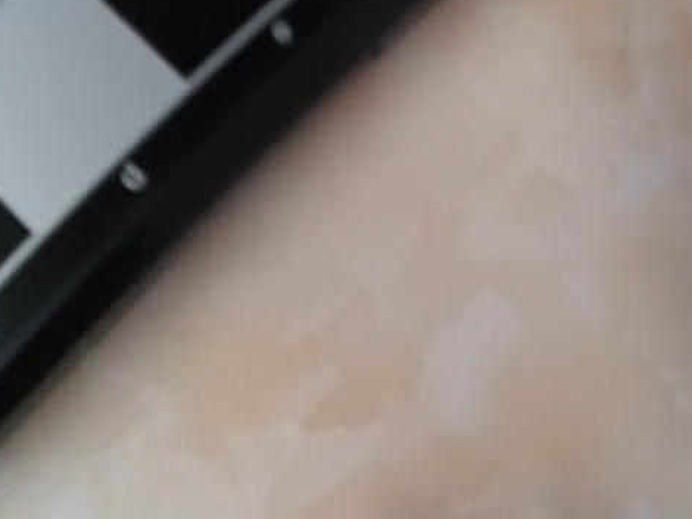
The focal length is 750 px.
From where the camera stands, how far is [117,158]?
10.7 centimetres

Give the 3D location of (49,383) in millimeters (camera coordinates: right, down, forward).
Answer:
(-45, 19, 110)

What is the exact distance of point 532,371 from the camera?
130 millimetres

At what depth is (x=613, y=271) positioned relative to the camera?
0.436ft

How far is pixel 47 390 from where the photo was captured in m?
0.120

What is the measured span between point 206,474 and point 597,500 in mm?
70

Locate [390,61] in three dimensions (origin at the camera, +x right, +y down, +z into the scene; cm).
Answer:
(0.8, -3.5, 13.0)

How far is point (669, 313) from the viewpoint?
0.439 ft

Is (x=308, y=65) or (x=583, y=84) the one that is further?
(x=583, y=84)

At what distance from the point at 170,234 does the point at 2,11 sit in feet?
0.145

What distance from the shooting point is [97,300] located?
107 mm

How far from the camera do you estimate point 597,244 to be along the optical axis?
133 millimetres

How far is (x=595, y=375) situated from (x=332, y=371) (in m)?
0.048

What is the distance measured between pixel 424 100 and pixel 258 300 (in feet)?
0.149

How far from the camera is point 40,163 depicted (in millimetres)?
106

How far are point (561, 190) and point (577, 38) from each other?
3.0cm

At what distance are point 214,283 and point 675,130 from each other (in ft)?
0.299

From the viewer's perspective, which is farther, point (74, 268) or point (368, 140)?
point (368, 140)

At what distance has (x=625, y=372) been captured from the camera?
13.2cm

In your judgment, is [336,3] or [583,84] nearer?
[336,3]

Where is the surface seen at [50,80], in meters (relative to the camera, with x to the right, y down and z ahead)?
(-0.044, -0.027, 0.107)
